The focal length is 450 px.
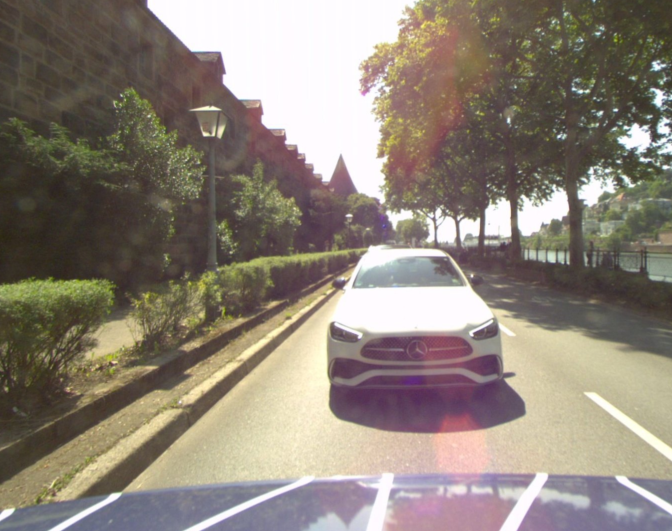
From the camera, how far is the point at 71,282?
9741 mm

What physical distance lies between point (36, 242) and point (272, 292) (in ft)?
14.6

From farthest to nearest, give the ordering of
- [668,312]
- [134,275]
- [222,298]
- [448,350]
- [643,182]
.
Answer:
[643,182]
[134,275]
[668,312]
[222,298]
[448,350]

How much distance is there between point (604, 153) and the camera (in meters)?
24.9

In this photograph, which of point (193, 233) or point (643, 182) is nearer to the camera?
point (193, 233)

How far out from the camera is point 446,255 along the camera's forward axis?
48.9m

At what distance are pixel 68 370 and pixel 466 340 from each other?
3321mm

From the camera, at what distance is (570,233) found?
18.6 m

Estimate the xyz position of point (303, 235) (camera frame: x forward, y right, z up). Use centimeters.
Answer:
(4222, -263, 282)

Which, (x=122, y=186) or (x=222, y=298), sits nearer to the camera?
(x=222, y=298)

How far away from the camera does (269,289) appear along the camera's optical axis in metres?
9.56

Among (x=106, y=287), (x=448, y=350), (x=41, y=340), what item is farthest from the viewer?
(x=106, y=287)

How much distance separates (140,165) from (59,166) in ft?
8.50

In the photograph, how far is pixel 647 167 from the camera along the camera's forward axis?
25522mm

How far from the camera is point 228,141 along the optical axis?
75.1 ft

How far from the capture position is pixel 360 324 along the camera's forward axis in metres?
4.71

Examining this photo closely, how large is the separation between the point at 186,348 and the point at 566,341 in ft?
19.3

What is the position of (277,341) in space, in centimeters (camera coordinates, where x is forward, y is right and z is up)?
(740, -85, -120)

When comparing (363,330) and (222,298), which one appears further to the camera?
(222,298)

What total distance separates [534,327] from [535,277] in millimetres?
10348

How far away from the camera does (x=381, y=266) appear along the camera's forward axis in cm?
624

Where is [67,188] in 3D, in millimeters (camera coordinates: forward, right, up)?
(9425, -5067, 1498)

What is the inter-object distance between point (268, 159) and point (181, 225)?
13.7 m
